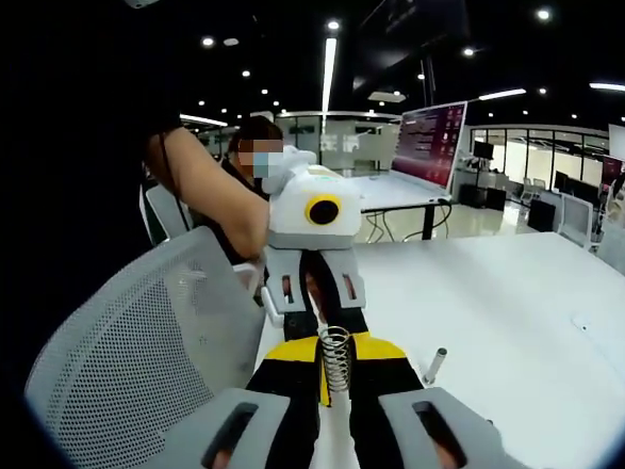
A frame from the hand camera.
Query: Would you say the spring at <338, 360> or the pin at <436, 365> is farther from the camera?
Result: pin
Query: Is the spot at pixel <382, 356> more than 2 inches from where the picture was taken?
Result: Yes.
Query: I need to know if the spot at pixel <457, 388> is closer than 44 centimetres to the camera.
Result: Yes.
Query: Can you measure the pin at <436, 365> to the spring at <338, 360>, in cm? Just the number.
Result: 15.3
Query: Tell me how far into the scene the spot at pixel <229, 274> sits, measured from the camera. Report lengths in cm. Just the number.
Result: 31.3
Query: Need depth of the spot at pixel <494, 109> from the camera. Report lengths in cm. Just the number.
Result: 366.3
